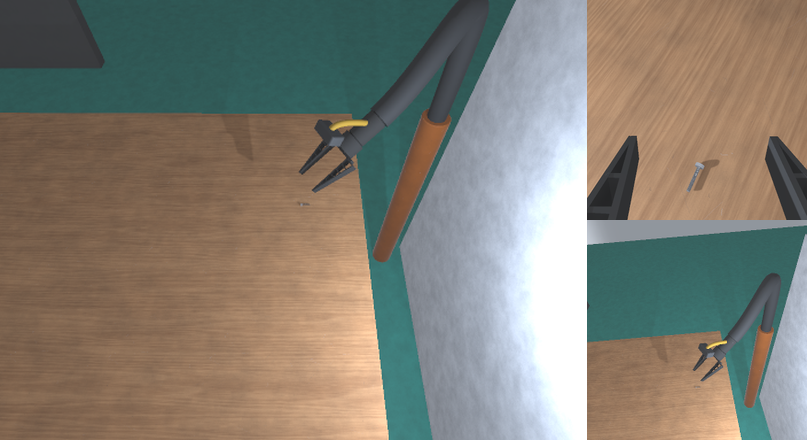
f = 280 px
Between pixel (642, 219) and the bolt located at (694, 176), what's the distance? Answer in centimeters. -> 5.1 cm
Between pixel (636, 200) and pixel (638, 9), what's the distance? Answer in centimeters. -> 19.6 cm
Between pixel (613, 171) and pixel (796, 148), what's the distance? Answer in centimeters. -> 16.6 cm
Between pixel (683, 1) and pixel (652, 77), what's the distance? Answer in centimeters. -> 10.0 cm
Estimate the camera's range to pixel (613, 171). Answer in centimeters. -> 11.1 cm
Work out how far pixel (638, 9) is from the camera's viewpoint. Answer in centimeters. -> 29.4 cm
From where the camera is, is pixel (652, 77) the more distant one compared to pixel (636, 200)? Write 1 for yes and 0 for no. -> 1
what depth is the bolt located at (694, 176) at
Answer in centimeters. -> 21.5 cm
